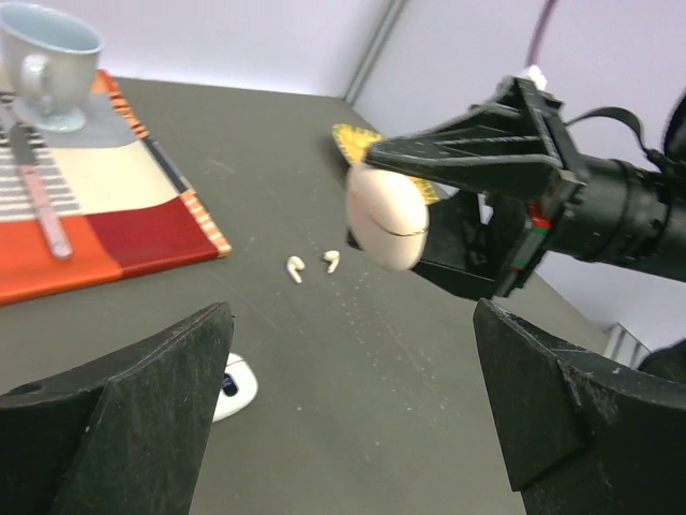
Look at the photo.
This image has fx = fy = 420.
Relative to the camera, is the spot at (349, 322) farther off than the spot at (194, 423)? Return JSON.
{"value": true}

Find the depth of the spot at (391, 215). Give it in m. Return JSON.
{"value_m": 0.176}

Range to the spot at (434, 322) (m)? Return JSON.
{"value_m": 0.505}

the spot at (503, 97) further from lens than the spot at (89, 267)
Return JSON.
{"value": false}

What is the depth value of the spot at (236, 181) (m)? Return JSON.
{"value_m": 0.523}

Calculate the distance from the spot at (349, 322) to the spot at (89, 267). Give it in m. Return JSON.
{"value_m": 0.243}

